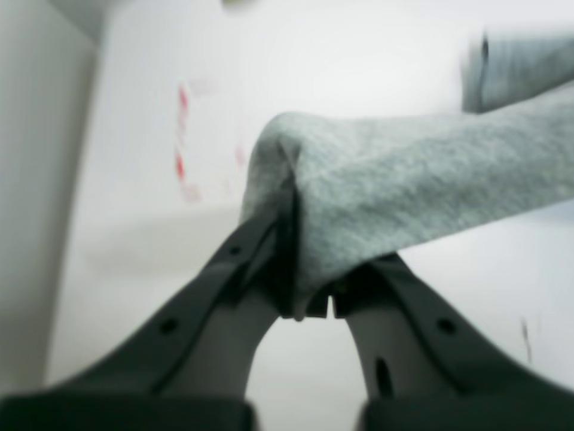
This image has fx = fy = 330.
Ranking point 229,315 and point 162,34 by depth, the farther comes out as point 162,34.
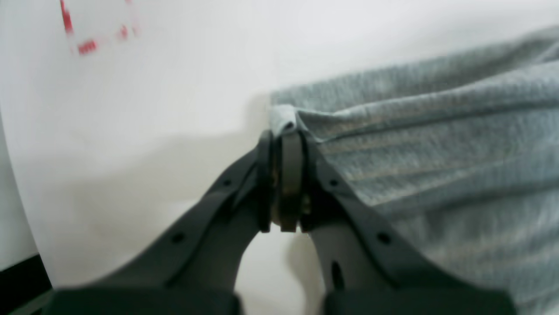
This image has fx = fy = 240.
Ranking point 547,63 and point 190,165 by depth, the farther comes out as point 190,165.
